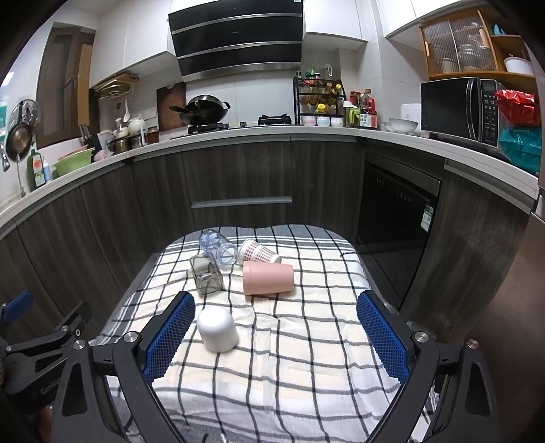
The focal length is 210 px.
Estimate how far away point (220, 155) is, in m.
1.025
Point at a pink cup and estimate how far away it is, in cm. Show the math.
Pixel: (262, 277)
Edges: (243, 278), (293, 278)
Size in pixels = 293 - 243 = 50 px
Physical size ~ 10.4 cm
Depth = focal length * physical size / size in pixels = 210 * 10.4 / 50 = 43.7 cm
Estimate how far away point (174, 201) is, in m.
1.143
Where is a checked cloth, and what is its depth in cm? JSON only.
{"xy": [303, 374], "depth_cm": 27.7}
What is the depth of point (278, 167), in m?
1.067
